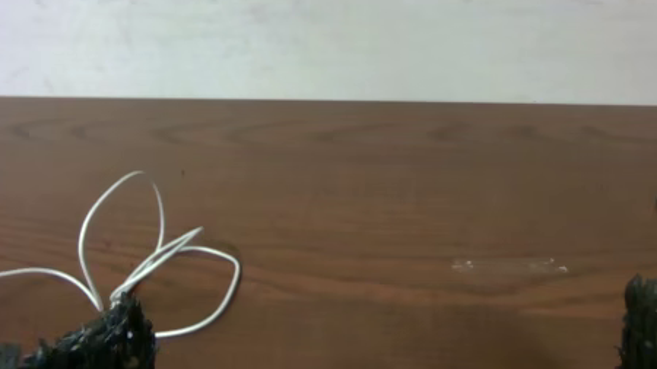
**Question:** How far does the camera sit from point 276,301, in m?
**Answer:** Approx. 0.338 metres.

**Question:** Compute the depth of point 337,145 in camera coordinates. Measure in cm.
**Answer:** Approx. 52.4 centimetres.

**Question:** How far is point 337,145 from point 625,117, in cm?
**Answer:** Approx. 34.2 centimetres.

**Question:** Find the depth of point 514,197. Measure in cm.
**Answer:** Approx. 41.4 centimetres.

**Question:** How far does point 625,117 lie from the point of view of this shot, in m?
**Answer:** Approx. 0.525 metres.

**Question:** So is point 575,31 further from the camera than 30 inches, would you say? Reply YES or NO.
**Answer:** NO.

